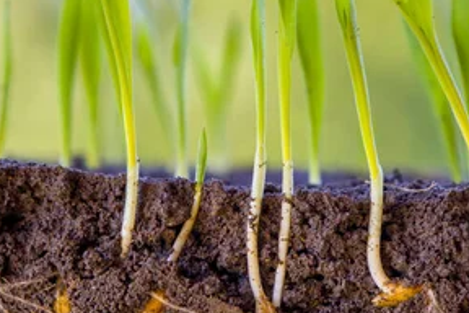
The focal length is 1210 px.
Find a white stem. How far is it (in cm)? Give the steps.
Location: (284, 232)
Endpoints: (277, 307), (290, 160)
Size in the image = sqrt((290 - 277)^2 + (307 - 160)^2) = 148 px
Actual size ≈ 2.7 cm
Depth = focal length * actual size / size in the image = 1210 * 2.7 / 148 = 22.1 cm
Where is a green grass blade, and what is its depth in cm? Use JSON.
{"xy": [113, 30], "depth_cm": 23.0}
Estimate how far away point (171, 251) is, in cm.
22.8
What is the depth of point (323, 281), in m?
0.228
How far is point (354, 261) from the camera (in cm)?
22.7
